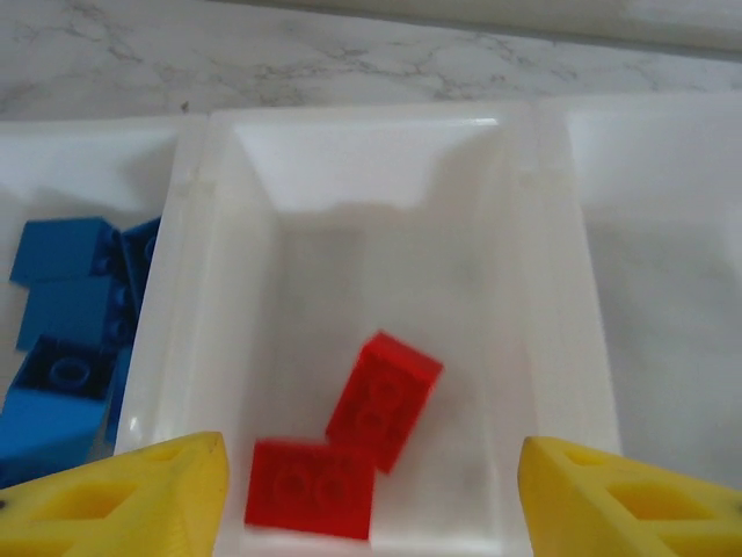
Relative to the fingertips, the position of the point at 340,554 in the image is lower.
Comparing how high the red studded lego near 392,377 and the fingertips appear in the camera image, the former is higher.
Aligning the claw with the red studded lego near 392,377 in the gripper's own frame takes 7 millimeters to the right and 39 millimeters down.
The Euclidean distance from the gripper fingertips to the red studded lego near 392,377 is 89 millimeters.
